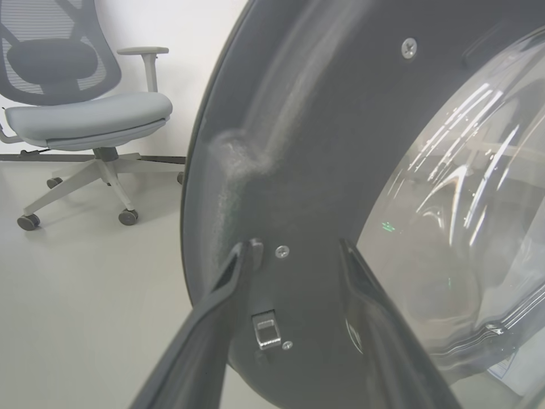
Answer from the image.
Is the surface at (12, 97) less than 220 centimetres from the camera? Yep.
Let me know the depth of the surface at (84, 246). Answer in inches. The surface at (84, 246) sits about 38 inches away.
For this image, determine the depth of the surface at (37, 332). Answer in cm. Around 70 centimetres.
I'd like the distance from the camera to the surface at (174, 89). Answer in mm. That's 1286 millimetres.
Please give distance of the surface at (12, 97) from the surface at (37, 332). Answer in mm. Around 783 millimetres, point to point.
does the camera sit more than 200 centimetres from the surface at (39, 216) Nope.
